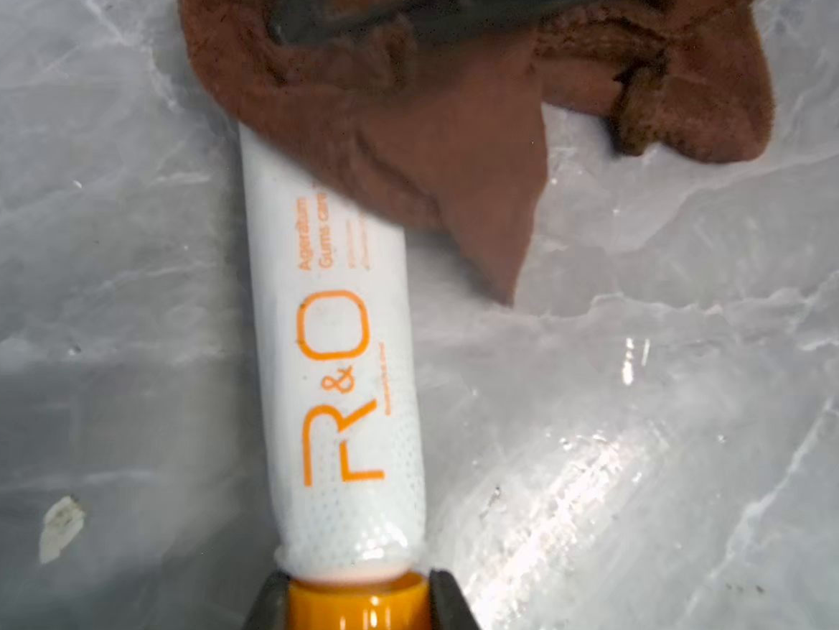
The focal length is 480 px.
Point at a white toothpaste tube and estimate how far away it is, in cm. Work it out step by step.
Pixel: (331, 304)
Edge pixels: (264, 434), (417, 421)
Size in pixels = √((417 - 264)² + (434 - 421)²) = 154 px
Physical size ≈ 3.3 cm
Distance = focal length × physical size / size in pixels = 480 × 3.3 / 154 = 10.3 cm
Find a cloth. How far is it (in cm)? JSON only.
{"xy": [417, 127], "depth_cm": 11.6}
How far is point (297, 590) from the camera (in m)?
0.09
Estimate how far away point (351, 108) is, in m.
0.11
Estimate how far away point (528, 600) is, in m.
0.12
